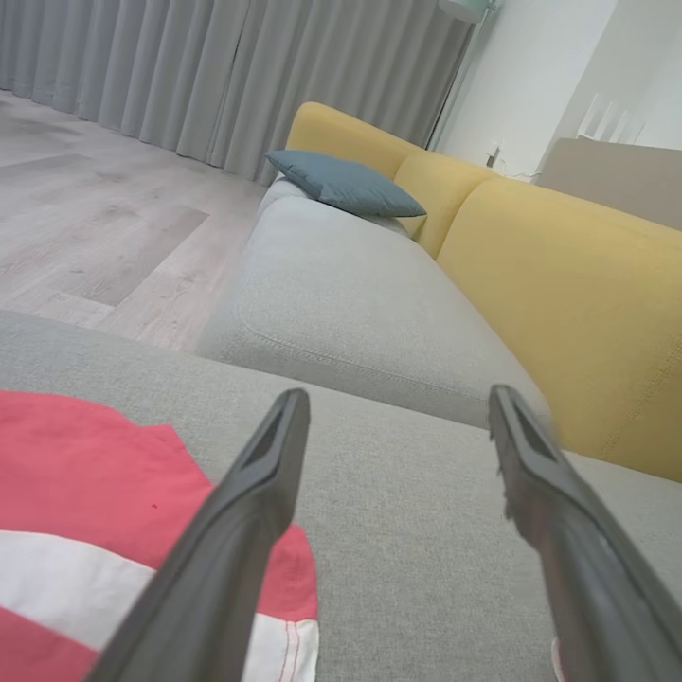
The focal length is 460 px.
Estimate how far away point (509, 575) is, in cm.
31.3
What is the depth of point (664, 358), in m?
0.68
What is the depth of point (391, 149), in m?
2.68
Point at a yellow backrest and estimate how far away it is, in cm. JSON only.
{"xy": [623, 313], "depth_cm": 75.3}
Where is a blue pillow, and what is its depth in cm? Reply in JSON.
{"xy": [344, 183], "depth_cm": 162.1}
